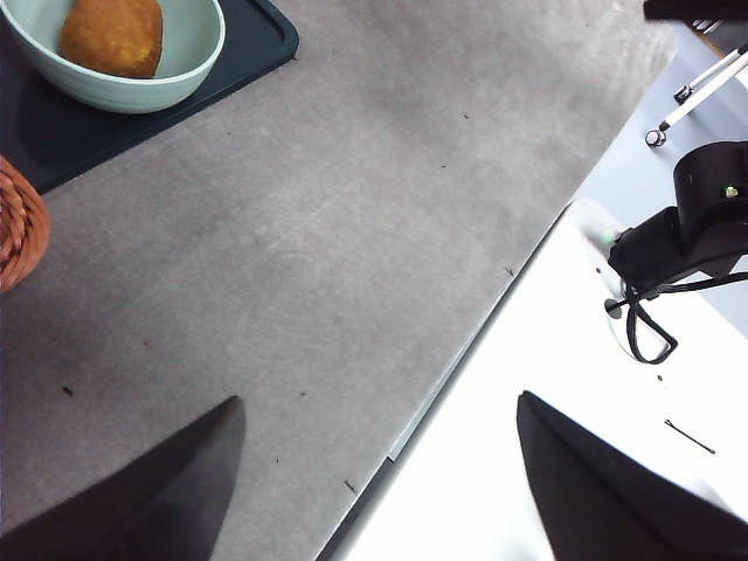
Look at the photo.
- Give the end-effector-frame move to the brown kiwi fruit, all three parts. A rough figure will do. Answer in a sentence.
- The brown kiwi fruit is 16 cm to the left, 10 cm up and 24 cm forward.
